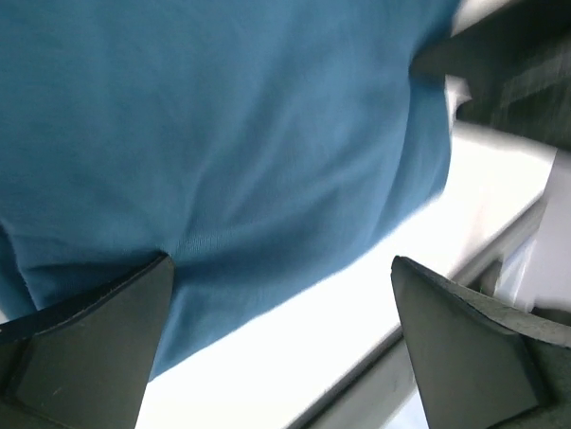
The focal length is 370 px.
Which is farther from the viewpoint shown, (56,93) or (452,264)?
(452,264)

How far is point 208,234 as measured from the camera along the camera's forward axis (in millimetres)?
153

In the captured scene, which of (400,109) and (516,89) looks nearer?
(516,89)

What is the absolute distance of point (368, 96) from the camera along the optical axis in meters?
0.19

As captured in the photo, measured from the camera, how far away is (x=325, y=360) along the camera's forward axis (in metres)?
0.29

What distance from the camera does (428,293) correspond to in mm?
112

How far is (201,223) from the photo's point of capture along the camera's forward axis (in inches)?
5.88

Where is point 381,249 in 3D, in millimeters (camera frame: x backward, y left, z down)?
(-284, -73, 27)

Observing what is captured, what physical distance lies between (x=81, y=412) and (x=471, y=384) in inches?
3.57

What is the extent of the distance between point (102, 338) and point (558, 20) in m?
0.26

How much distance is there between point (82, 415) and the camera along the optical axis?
3.30 inches

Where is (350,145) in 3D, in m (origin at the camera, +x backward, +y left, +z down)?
(-0.194, -0.034, -0.036)

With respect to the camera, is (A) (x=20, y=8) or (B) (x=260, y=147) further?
(B) (x=260, y=147)

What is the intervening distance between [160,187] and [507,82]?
12.8cm

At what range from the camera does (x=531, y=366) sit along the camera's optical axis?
2.55 inches

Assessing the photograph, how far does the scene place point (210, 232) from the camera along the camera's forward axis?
153mm

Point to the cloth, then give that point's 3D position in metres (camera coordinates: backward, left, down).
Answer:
(217,131), at (-0.140, 0.026, -0.031)

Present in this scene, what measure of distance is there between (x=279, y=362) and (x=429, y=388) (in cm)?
15.2
